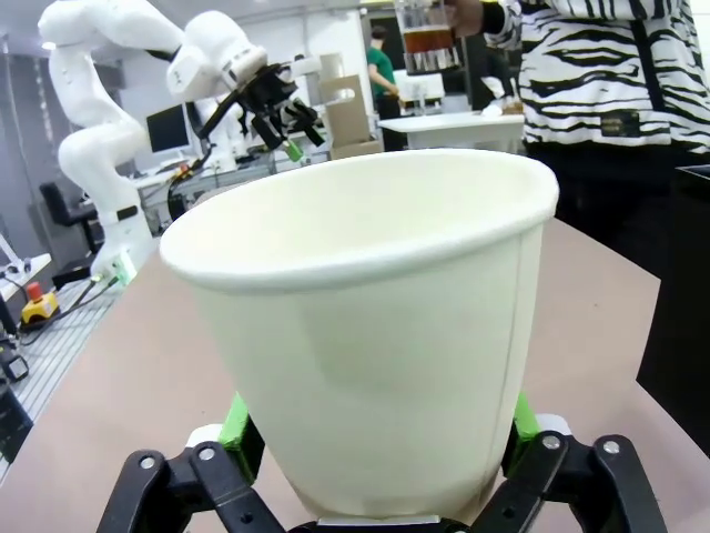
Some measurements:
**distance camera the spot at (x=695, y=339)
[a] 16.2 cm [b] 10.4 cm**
[a] 16.2 cm

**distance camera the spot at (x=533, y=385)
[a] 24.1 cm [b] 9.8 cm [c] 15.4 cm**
[a] 24.1 cm

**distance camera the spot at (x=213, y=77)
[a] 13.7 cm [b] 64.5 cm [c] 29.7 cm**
[b] 64.5 cm

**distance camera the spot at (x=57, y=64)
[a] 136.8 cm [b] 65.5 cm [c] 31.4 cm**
[b] 65.5 cm

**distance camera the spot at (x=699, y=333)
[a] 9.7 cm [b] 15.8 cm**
[b] 15.8 cm

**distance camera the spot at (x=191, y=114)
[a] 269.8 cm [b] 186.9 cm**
[a] 269.8 cm

